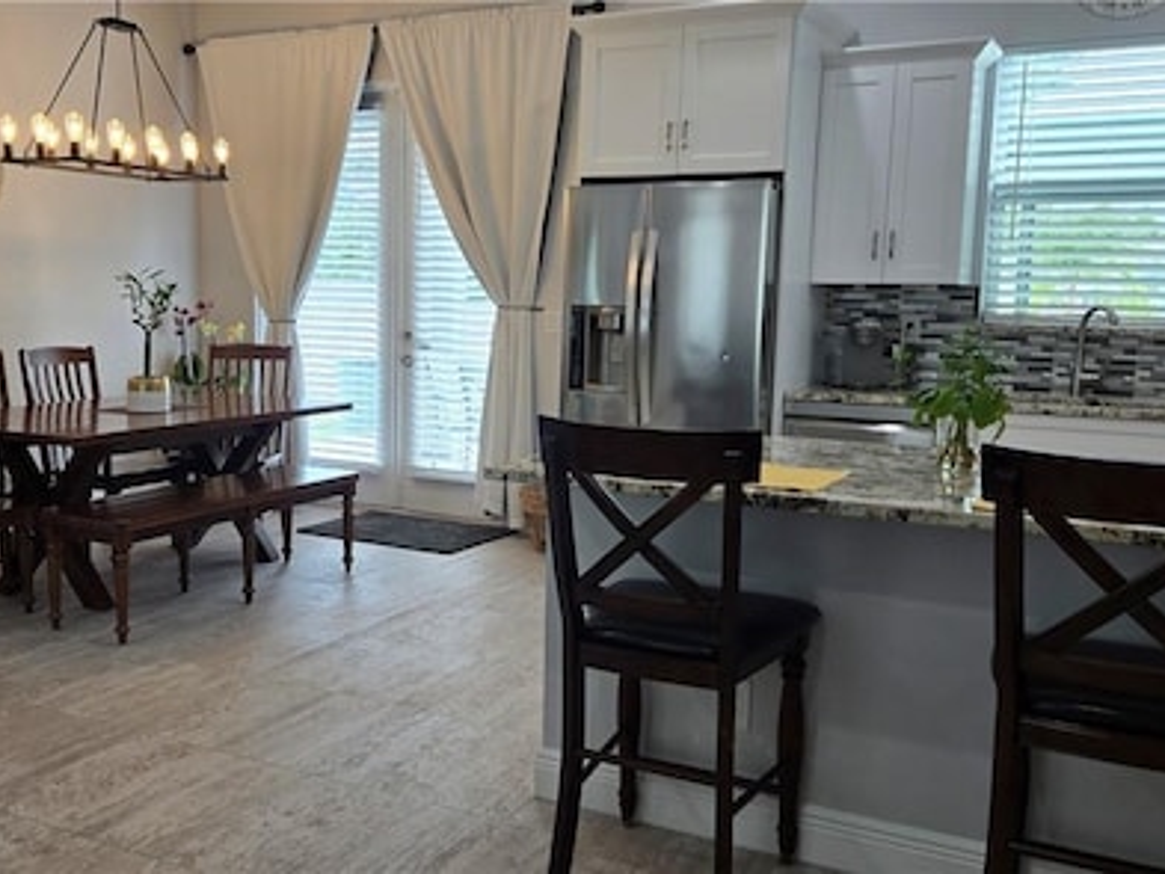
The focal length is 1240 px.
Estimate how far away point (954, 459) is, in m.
2.596
